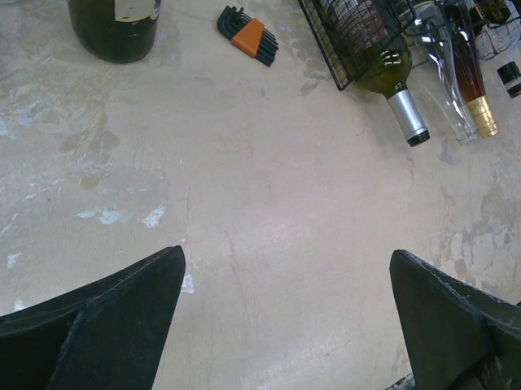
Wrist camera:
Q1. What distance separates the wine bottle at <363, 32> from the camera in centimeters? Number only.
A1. 42.6

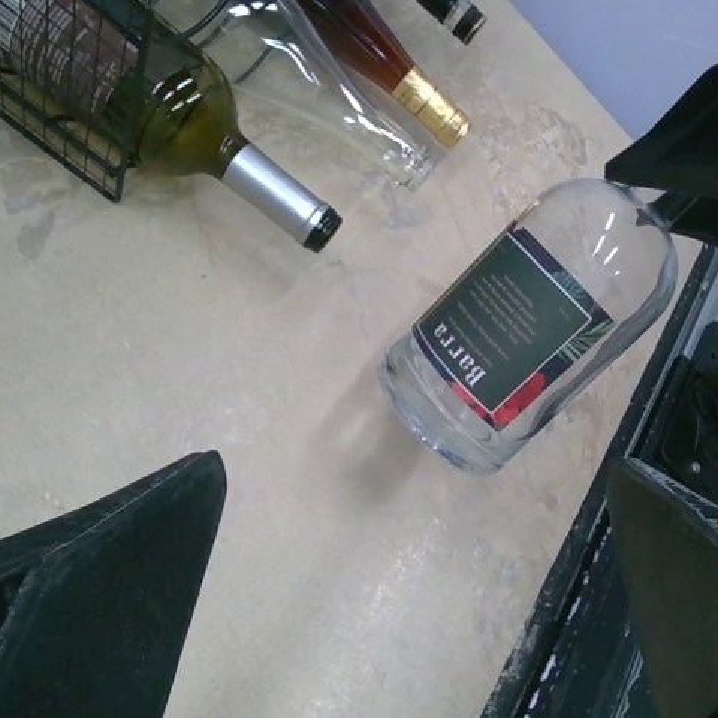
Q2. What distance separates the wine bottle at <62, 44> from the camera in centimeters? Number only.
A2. 32.2

